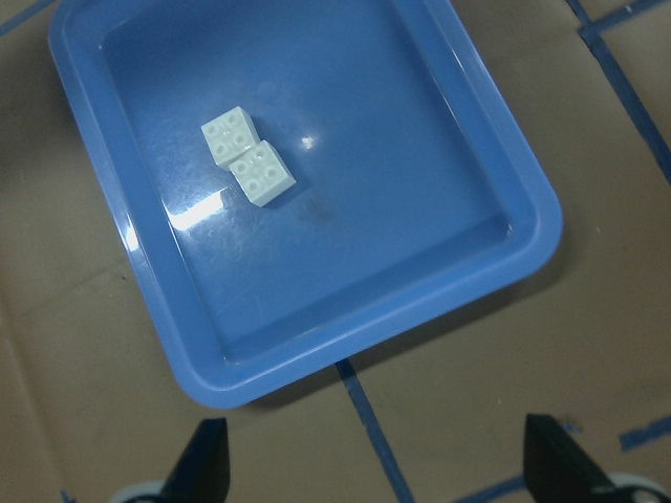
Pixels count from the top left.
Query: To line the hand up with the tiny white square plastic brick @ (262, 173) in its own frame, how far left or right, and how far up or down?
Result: 2.5 inches left; 3.8 inches up.
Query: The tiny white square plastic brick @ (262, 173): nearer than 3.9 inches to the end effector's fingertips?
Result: Nope.
